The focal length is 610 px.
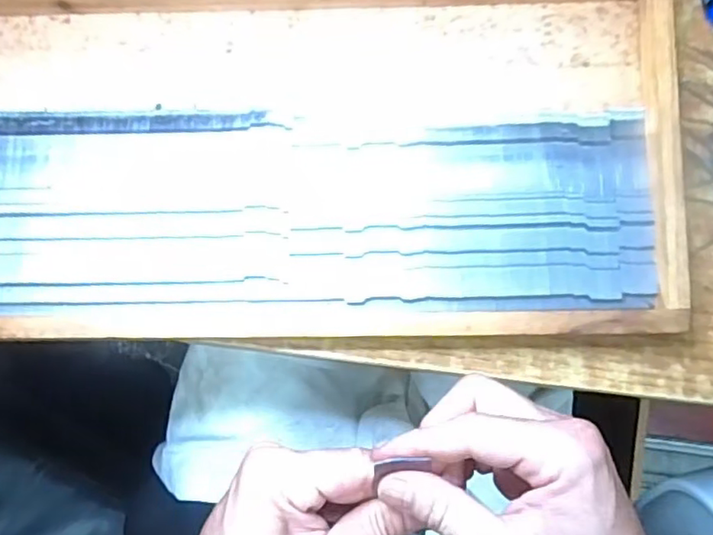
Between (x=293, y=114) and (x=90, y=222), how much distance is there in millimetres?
125

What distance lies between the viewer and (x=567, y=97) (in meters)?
0.351

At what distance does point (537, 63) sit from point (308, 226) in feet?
0.517

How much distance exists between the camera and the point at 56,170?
0.336 meters

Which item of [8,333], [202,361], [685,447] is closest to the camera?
[8,333]

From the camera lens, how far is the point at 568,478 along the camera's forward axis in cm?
24.1

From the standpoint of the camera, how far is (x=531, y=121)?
13.69 inches

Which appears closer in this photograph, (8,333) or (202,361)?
(8,333)

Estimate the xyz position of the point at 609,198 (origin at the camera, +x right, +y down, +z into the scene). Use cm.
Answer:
(13.5, -3.5, 33.5)

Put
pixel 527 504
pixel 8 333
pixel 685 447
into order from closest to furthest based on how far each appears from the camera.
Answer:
pixel 527 504
pixel 8 333
pixel 685 447

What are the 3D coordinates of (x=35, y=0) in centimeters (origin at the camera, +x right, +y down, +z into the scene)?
(-17.5, -14.3, 34.3)

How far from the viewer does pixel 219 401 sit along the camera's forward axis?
0.486 m

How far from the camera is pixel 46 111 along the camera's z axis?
352mm

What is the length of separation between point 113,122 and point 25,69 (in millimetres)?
62

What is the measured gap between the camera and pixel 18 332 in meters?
0.309

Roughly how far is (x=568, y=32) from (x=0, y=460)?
701mm

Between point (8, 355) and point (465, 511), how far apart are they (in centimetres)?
95.0

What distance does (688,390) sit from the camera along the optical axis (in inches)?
12.73

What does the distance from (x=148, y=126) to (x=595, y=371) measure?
0.918ft

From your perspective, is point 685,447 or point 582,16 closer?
point 582,16

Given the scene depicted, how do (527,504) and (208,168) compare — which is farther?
(208,168)

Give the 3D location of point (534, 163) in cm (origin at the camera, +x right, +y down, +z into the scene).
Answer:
(9.6, -5.5, 33.9)

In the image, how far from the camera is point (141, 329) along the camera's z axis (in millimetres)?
318
